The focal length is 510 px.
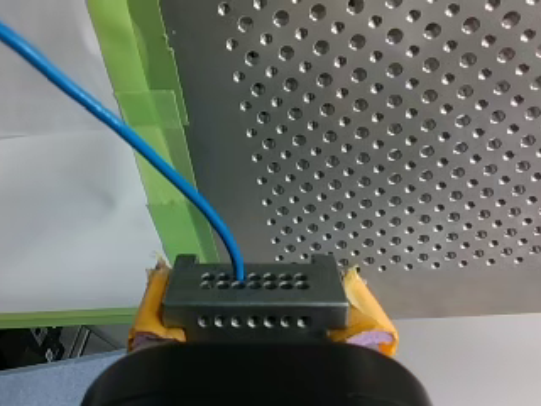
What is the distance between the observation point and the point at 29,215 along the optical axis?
409mm

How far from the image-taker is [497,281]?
1.363ft

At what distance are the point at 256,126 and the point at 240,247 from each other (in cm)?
11.5

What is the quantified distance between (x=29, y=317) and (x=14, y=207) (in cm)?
14.9

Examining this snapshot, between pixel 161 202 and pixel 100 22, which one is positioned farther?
pixel 161 202

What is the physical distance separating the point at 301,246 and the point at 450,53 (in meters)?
0.18

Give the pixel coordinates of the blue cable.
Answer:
(95,109)

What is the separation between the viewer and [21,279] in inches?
18.22

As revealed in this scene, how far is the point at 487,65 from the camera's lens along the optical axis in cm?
29.8

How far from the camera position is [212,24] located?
11.44 inches

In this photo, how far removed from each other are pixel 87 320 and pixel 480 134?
1.282 ft

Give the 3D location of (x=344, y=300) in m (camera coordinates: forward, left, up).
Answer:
(0.112, -0.016, -0.021)

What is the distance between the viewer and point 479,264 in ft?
1.33

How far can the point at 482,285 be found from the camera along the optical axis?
42.0 centimetres

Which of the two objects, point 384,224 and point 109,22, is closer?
point 109,22

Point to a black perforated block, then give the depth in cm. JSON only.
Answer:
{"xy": [257, 286], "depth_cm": 11.7}

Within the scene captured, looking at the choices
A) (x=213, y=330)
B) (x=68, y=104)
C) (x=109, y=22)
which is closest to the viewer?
(x=213, y=330)

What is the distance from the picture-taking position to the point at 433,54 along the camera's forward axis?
29.6 centimetres

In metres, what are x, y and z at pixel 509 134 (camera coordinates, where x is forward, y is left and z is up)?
(0.327, -0.148, 0.042)
